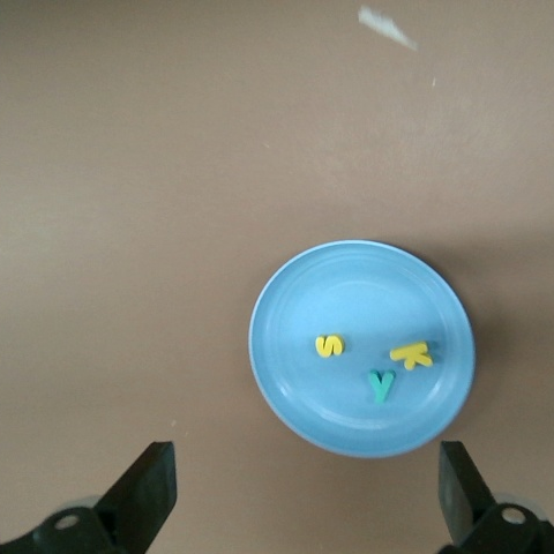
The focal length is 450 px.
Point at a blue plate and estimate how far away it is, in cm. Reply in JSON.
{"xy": [362, 291], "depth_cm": 39.6}
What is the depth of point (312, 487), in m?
0.452
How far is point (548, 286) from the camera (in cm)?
36.9
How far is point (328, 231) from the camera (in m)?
0.397
